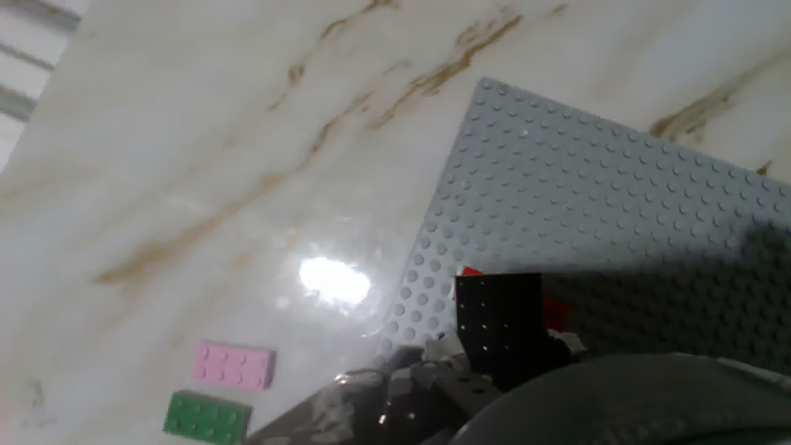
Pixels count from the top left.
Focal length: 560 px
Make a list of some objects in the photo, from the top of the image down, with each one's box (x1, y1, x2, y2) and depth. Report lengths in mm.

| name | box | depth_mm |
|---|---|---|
| gray studded baseplate | [376, 78, 791, 373] | 252 |
| pink toy brick | [190, 341, 274, 391] | 241 |
| green toy brick | [163, 391, 252, 445] | 240 |

